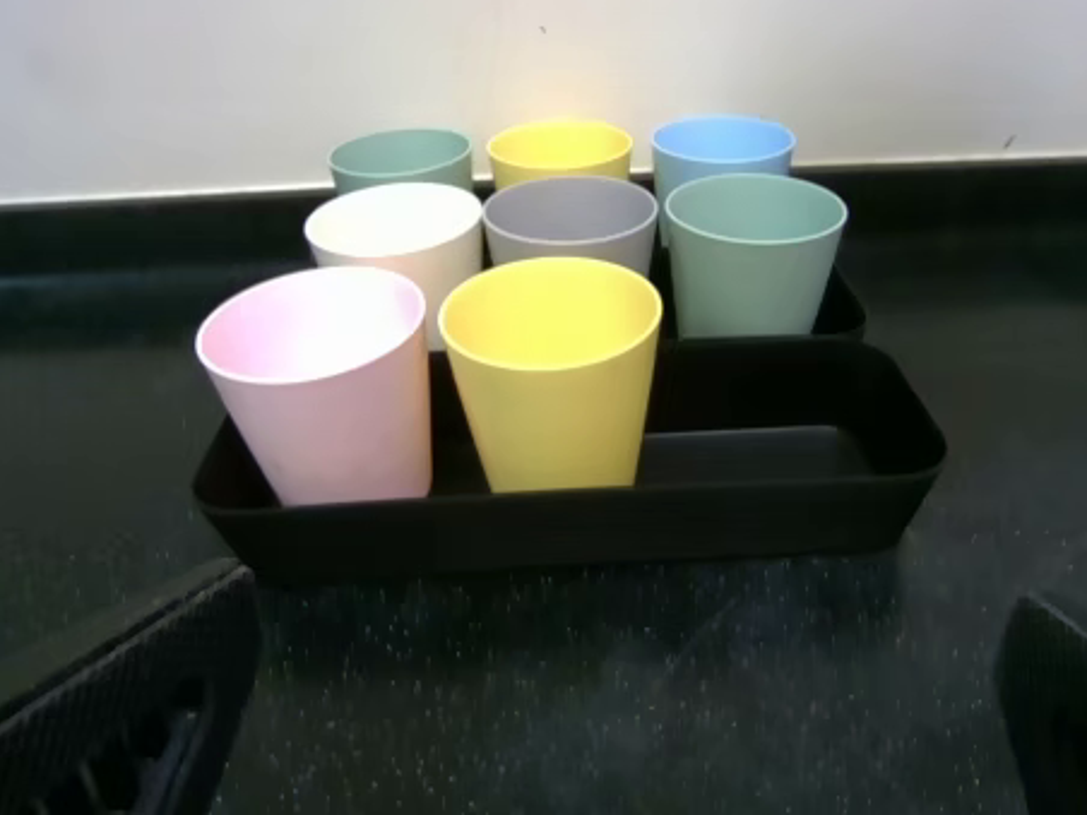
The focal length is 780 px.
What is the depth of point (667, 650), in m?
0.260
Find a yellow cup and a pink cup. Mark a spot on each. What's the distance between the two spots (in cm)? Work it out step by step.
Yellow cup: at (549, 320), depth ~ 30.3 cm
Pink cup: at (309, 344), depth ~ 29.9 cm
Difference in the image plane ~ 9.3 cm
Depth difference = 30.3 - 29.9 = 0.4 cm
Straight-line distance = sqrt(difference in the image plane**2 + depth difference**2) = sqrt(9.3**2 + 0.4**2) = 9.3 cm
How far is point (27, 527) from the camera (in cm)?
32.0
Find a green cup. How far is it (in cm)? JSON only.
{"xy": [758, 203], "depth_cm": 38.0}
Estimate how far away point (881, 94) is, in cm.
48.3
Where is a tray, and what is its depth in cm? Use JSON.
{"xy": [794, 450], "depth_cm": 34.0}
